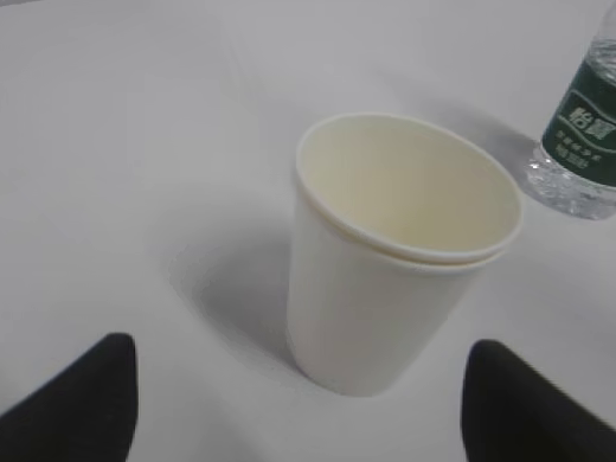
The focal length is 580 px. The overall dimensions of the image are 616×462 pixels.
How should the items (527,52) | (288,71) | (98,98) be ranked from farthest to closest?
(527,52)
(288,71)
(98,98)

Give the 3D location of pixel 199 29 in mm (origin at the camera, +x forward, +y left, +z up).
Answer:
(428, 81, 151)

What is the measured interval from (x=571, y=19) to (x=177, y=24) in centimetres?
40.0

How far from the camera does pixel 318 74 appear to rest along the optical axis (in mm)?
405

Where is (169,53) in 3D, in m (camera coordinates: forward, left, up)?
(0.391, 0.094, 0.121)

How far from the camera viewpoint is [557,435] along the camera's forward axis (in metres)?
0.081

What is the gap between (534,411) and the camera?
0.284ft

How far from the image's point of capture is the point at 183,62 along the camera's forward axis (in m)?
0.386

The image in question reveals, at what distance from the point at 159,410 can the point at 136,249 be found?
0.079m

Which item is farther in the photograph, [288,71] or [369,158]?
[288,71]

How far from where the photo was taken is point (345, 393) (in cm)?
21.7

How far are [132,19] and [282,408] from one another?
32.5 cm

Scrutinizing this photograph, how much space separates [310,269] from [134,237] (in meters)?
0.107

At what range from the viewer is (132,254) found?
0.825 feet

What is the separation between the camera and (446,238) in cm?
21.1

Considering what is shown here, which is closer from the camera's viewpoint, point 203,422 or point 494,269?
point 203,422

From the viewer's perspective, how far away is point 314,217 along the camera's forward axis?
0.170m

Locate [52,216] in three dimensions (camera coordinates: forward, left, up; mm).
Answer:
(260, 114, 7)

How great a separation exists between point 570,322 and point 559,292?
0.019 meters

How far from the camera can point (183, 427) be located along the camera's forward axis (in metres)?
0.198

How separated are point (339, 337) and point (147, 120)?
0.638 feet

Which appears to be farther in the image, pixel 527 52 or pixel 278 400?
pixel 527 52

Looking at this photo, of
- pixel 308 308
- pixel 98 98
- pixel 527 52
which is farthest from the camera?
pixel 527 52
